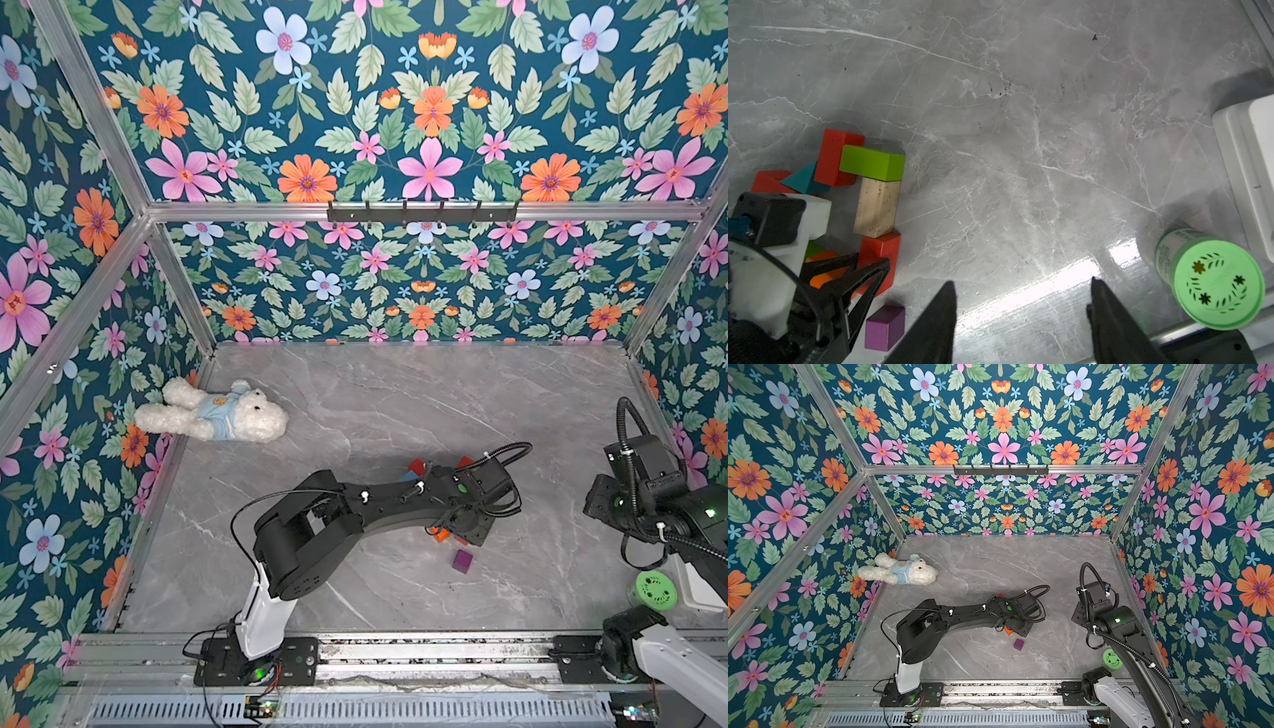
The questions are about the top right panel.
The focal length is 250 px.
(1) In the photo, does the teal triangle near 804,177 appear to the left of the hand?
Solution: Yes.
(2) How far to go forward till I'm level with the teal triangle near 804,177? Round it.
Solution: 0.19 meters.
